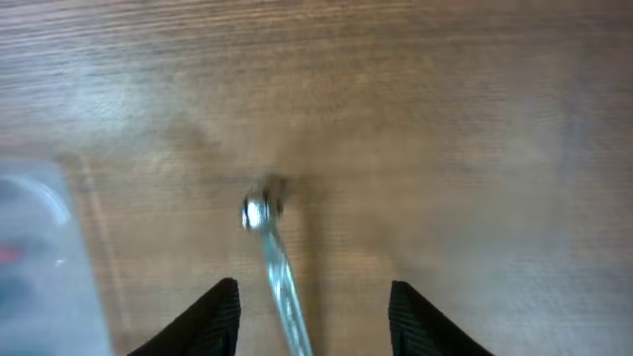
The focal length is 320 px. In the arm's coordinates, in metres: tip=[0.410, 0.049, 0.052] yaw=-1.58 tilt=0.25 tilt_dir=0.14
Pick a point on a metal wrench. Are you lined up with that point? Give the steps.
Metal wrench: pixel (262, 208)
Going straight down, the gripper lands at: (318, 225)
Gap right in the image ≈ -0.021 m
Gap up in the image ≈ 0.017 m
Image right, in the arm's axes = (cos(yaw), sin(yaw)) = (cos(-1.58), sin(-1.58)) = (-0.009, -1.000)
Image up, in the arm's axes = (-sin(yaw), cos(yaw)) = (1.000, -0.009)
Move = gap right · image right + gap up · image up = -0.021 · (-0.009, -1.000) + 0.017 · (1.000, -0.009) = (0.017, 0.021) m
New position = tip + move = (0.410, 0.049) + (0.017, 0.021) = (0.427, 0.070) m
Distance to move = √(0.017² + 0.021²) = 0.027 m
Lined up (within 0.02 m)? 0.027 ≥ 0.02, so no
